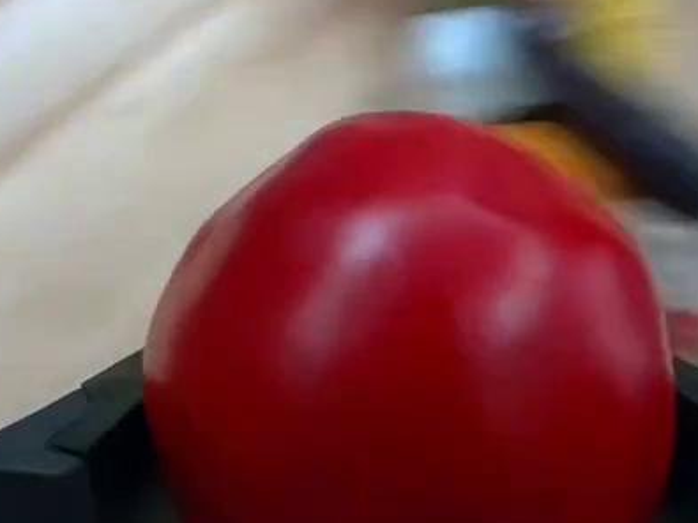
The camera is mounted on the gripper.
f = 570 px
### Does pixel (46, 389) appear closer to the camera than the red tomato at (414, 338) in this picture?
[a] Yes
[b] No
[b]

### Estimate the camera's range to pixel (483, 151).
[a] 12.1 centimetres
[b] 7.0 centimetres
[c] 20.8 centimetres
[b]

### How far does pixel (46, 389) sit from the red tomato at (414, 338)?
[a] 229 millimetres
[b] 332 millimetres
[a]

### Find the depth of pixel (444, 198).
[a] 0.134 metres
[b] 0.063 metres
[b]

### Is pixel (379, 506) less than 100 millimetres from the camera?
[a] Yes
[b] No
[a]

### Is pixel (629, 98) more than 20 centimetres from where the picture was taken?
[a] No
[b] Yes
[b]

